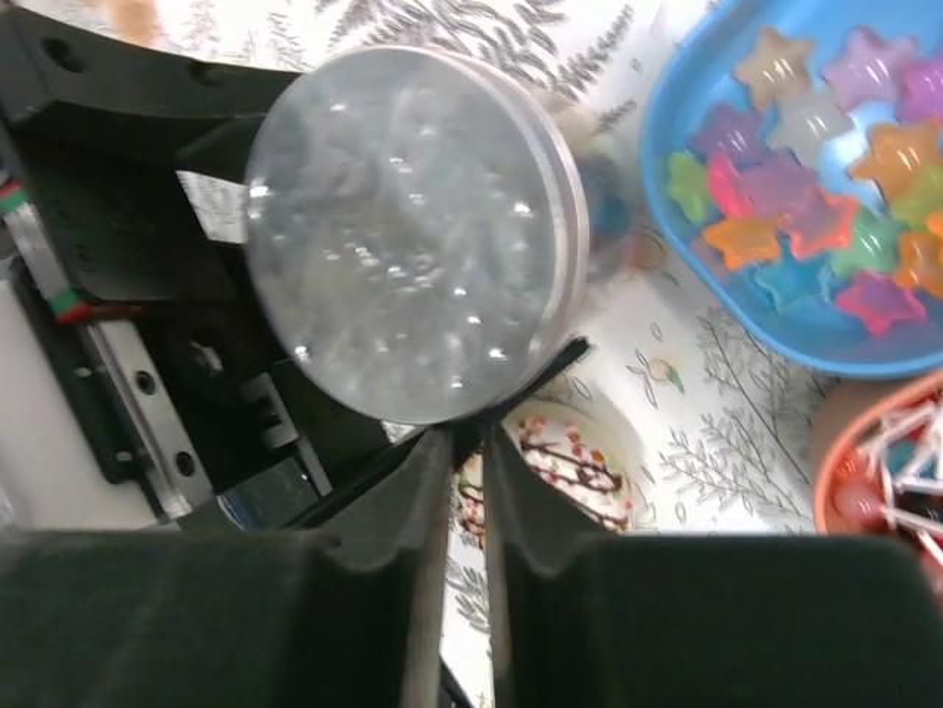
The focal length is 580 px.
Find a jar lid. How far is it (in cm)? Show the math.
Location: (417, 247)
Edges: (416, 47), (416, 424)
Apparent size = 424 - 47 = 377 px
True size ≈ 8.2 cm
Distance = focal length * true size / apparent size = 580 * 8.2 / 377 = 12.6 cm
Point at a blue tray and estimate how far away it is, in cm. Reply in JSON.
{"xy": [817, 335], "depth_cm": 16.9}
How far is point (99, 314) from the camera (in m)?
0.122
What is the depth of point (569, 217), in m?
0.115
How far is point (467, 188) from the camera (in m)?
0.118
